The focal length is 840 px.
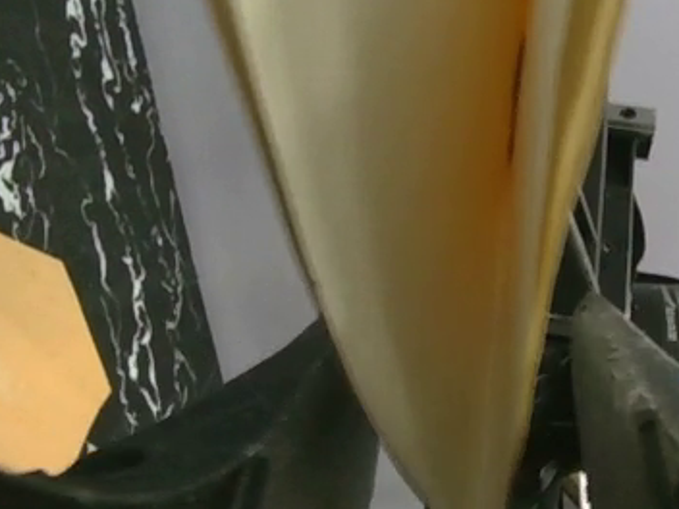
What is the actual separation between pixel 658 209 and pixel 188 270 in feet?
1.555

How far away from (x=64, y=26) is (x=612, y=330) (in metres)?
0.735

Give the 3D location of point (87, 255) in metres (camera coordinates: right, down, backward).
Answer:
(-0.204, -0.001, -0.743)

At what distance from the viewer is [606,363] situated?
0.103m

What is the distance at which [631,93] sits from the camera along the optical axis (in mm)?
747

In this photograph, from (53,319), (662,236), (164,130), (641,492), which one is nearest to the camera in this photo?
(641,492)

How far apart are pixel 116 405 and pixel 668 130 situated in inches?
21.37

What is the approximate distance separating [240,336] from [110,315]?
0.195 metres

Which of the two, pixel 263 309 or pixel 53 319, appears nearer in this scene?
pixel 53 319

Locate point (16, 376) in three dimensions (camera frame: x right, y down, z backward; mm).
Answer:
(-222, 85, -641)

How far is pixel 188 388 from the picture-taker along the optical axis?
0.849m

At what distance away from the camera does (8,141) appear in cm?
67.6

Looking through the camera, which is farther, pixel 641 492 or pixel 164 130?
pixel 164 130

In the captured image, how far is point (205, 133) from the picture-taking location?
0.908 m

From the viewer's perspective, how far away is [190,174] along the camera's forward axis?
906mm

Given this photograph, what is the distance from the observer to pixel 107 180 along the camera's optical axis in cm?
78.2

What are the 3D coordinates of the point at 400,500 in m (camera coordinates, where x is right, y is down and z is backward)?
(0.070, 0.267, -0.931)

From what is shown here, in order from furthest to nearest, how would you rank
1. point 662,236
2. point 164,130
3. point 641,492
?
point 164,130
point 662,236
point 641,492

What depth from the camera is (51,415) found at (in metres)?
0.668

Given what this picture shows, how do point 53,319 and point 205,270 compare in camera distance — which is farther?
point 205,270

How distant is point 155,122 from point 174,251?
0.132m

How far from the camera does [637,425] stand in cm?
8.3

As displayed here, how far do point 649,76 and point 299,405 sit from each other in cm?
73.1
